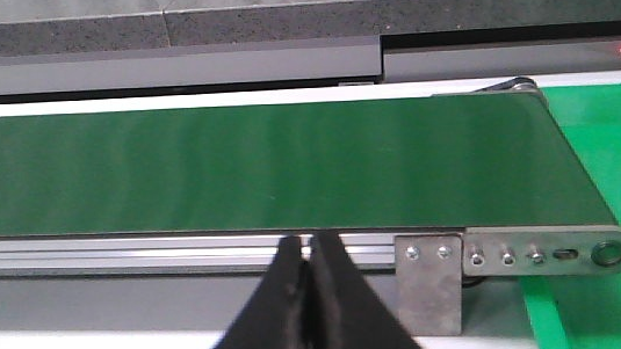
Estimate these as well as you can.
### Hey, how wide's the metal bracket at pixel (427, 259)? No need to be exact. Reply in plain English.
3 cm, roughly.

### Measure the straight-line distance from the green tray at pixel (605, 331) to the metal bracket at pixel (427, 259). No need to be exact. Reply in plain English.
Close to 11 cm.

